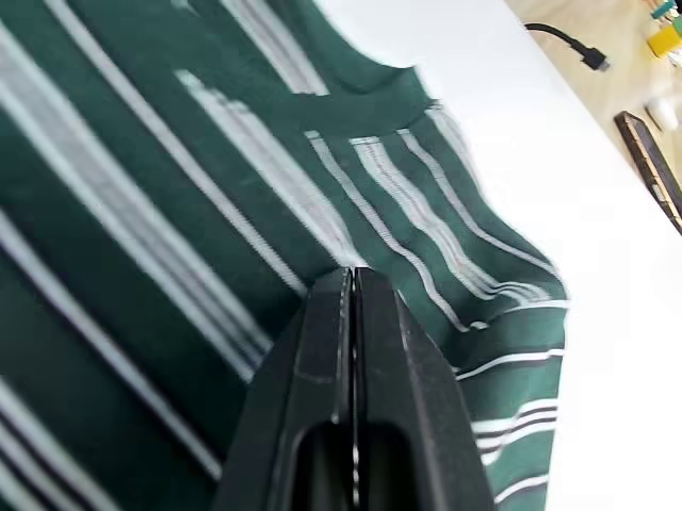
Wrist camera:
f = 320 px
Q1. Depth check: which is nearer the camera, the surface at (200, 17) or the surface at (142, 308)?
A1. the surface at (142, 308)

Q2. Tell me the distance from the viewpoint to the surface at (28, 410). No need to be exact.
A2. 0.07 m

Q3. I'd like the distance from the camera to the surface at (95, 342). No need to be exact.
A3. 0.07 m

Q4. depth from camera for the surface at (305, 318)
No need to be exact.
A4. 0.07 m

